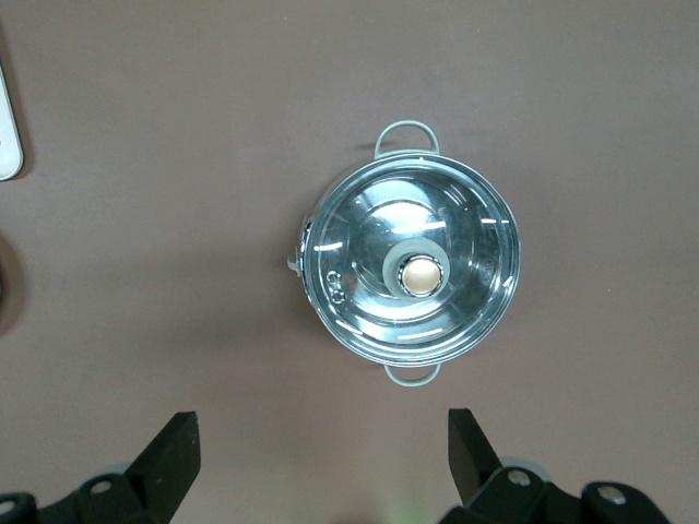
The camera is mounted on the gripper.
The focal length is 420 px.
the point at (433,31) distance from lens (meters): 0.546
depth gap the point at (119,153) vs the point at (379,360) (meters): 0.087
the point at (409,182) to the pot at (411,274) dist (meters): 0.173
